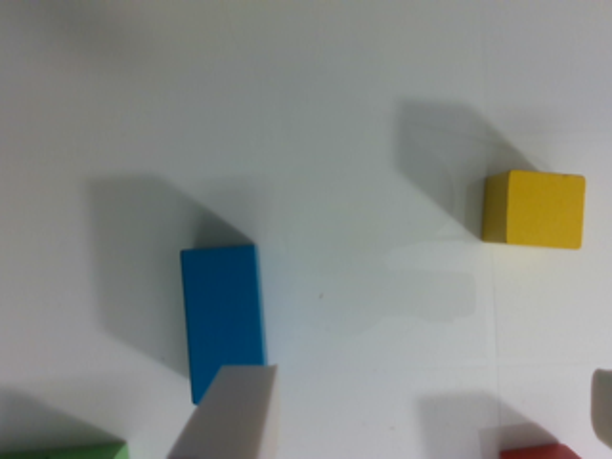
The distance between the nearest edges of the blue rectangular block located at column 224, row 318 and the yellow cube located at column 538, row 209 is 9.2 centimetres.
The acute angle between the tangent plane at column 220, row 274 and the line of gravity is 89 degrees.
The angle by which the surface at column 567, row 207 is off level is 0 degrees.
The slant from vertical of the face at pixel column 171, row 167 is 90 degrees.
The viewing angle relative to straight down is 1 degree.
